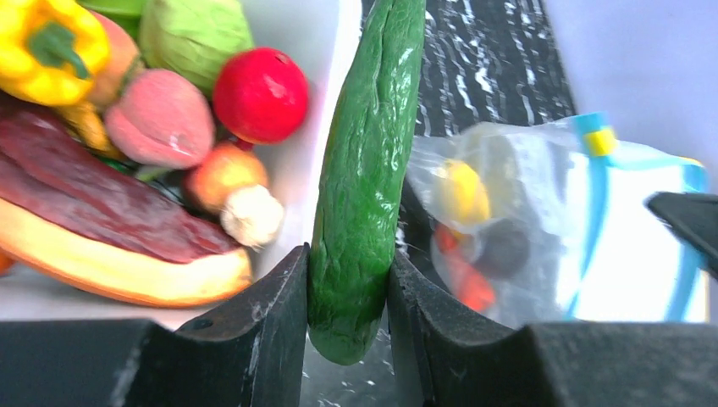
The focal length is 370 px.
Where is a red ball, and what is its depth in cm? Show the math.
Pixel: (260, 97)
Edges: (227, 62), (295, 130)
Span in pixels = √((295 - 227)² + (130 - 62)²) = 96 px
Actual span ≈ 6.8 cm
Depth = focal length · actual span / span in pixels = 370 · 6.8 / 96 = 26.2 cm
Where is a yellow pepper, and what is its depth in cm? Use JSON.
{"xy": [53, 37], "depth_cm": 21.3}
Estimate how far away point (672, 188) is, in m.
0.25
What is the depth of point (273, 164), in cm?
33.9
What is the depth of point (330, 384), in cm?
39.7
